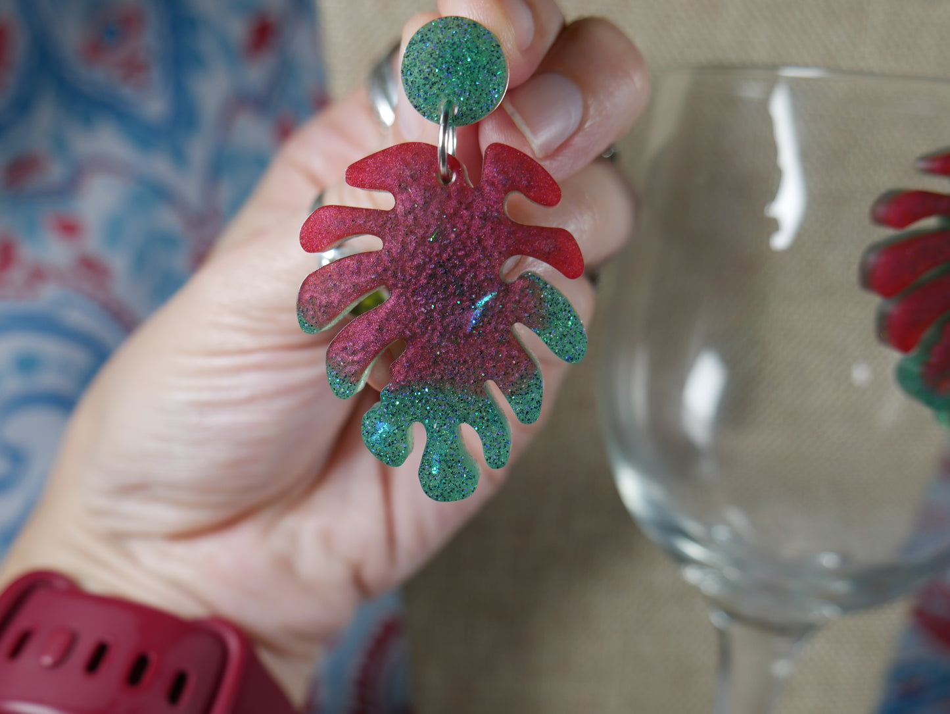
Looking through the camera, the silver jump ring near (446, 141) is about 18.4 cm away.
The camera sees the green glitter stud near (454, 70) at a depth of 18.0 cm.
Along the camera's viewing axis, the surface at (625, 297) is 25.7 cm out.
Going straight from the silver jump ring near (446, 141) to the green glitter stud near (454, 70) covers 1.0 cm.
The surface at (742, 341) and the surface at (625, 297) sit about 2.5 cm from each other.
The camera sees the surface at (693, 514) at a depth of 25.5 cm.
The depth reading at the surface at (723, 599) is 25.5 cm.
